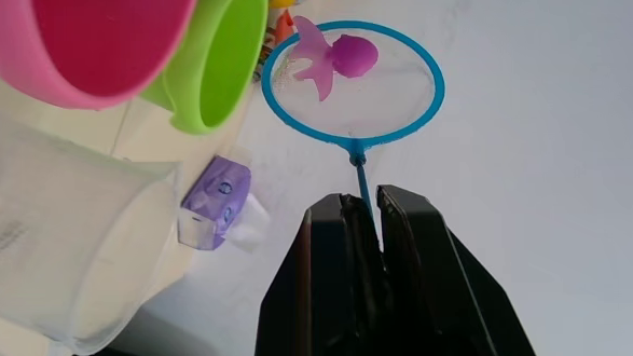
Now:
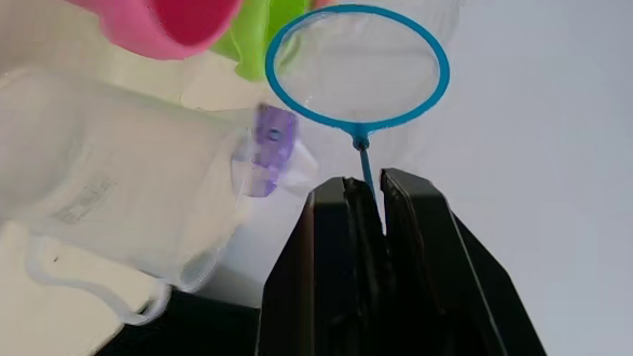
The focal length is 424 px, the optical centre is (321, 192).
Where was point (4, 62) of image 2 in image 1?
out of view
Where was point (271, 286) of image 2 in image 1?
on the gripper
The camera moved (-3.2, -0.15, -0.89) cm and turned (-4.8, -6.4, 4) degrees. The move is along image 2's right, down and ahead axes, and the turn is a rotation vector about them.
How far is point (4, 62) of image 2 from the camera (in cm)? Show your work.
In image 1: out of view, so can't triangulate
Depth: about 17.1 cm
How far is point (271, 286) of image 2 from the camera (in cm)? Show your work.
In image 1: it moves with the camera, so can't triangulate
Depth: about 6.5 cm
